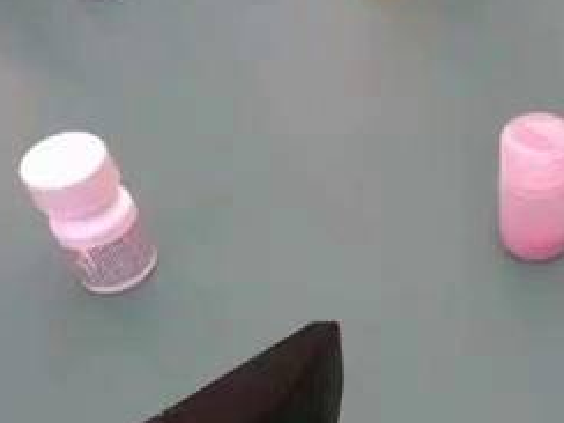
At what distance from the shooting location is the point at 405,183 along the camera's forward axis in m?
0.375

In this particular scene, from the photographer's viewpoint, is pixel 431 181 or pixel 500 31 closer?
pixel 431 181

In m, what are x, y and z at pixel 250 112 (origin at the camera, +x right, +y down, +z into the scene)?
(-0.015, -0.056, 0.443)

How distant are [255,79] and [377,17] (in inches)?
3.79

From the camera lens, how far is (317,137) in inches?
16.37

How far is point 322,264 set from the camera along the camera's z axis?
347 millimetres

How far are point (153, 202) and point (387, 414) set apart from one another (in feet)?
0.575

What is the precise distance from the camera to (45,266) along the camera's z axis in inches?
15.02

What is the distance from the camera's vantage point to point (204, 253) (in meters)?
0.368

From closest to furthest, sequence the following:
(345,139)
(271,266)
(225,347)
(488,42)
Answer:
(225,347) → (271,266) → (345,139) → (488,42)

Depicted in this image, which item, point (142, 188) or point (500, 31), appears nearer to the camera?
point (142, 188)

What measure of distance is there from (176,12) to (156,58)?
0.056 metres

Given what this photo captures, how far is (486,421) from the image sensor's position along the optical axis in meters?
0.271

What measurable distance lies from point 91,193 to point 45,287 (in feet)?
0.226

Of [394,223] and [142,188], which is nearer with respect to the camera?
[394,223]

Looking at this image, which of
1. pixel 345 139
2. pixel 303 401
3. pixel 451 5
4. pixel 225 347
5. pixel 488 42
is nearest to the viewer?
pixel 303 401

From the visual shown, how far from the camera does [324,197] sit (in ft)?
1.245

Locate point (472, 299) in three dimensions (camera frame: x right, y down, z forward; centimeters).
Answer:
(8.2, 3.8, 31.4)

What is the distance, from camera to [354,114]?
1.390 feet

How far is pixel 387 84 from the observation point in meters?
0.440

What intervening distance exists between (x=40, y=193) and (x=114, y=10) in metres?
0.268

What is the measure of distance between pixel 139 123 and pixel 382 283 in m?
0.191

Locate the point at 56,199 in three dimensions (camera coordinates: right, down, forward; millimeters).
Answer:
(-86, -4, 325)
